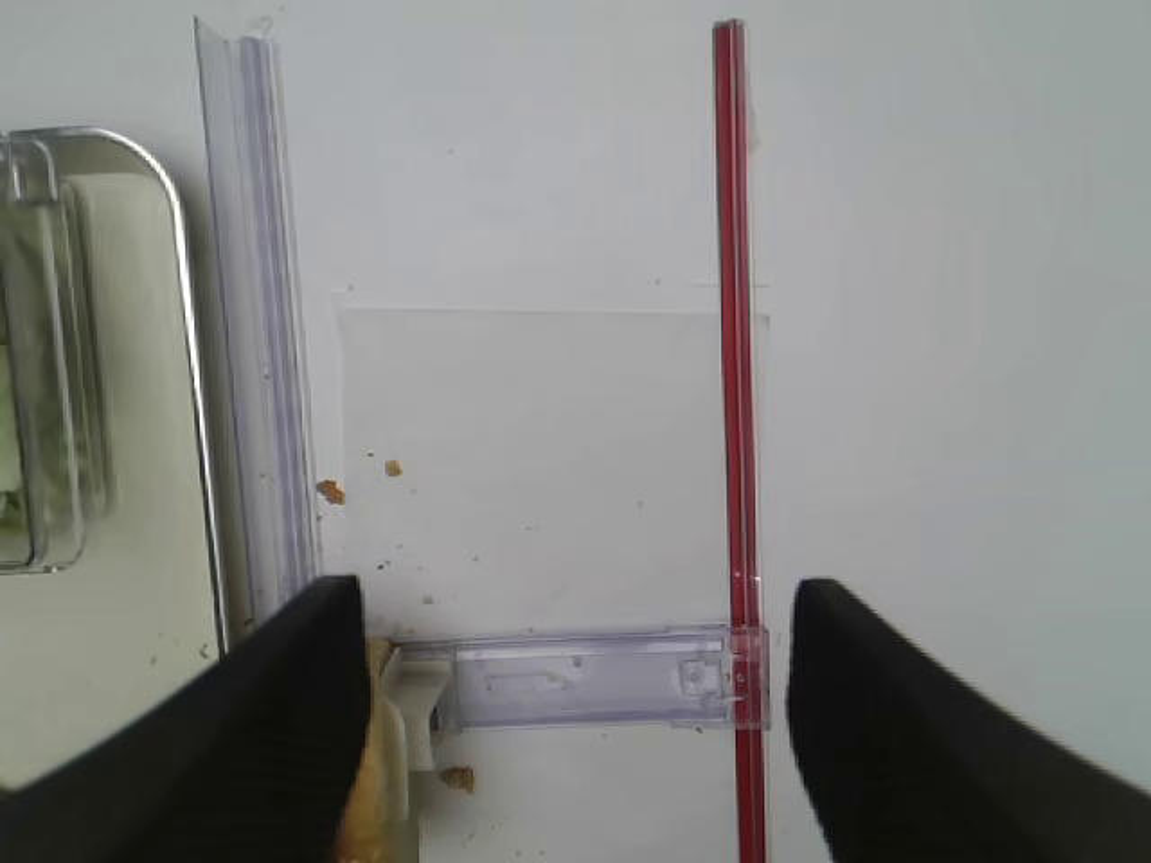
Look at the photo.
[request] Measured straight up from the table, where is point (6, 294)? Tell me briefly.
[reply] Measured up from the table, point (6, 294) is at 4.4 centimetres.
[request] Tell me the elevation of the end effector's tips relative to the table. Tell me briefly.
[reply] To bring its tips level with the table, the hand must descend 20.4 centimetres.
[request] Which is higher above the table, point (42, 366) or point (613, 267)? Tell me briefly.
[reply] Of point (42, 366) and point (613, 267), point (42, 366) is higher.
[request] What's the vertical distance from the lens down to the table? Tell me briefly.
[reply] The camera is 31.9 centimetres above the table.
